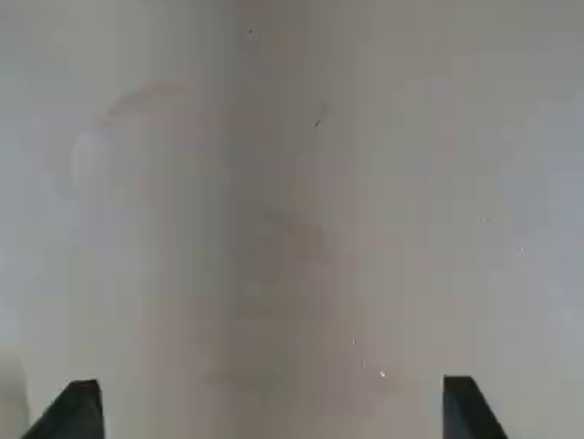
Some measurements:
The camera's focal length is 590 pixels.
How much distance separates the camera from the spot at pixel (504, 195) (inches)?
approx. 21.3 inches

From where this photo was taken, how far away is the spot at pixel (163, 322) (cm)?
approx. 60.2 centimeters

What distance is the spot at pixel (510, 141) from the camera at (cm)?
approx. 52.5 centimeters

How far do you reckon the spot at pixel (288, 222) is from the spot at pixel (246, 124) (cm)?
approx. 10.2 centimeters

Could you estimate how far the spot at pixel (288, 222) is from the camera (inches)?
approx. 22.1 inches

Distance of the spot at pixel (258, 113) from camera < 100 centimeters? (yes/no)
yes

